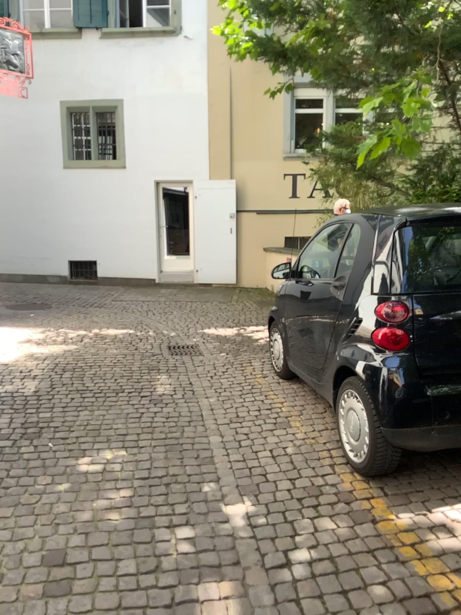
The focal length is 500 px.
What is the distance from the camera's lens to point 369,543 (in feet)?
7.55

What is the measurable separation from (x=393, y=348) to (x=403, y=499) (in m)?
0.79

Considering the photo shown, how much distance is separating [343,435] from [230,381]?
67.2 inches

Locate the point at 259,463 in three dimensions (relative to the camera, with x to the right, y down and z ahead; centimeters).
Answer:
(17, 97, 310)

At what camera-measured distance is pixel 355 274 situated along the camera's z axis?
3.13 meters

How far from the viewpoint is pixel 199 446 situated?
3.34 meters

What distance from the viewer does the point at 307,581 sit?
2.07 meters

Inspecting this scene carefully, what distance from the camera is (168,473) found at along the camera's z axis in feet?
9.76

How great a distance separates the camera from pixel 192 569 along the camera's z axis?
2.15 metres

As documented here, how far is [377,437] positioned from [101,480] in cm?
156

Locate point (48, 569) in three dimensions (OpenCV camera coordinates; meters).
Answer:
(-0.77, 1.11, 2.11)

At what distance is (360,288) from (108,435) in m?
1.96

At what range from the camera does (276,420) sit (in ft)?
12.4

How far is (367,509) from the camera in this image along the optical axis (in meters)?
2.56

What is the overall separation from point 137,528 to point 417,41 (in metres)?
4.15

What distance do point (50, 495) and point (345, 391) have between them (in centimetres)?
179

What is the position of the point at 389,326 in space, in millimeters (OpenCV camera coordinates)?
(849, 113, 2713)

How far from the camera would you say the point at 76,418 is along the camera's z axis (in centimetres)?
374
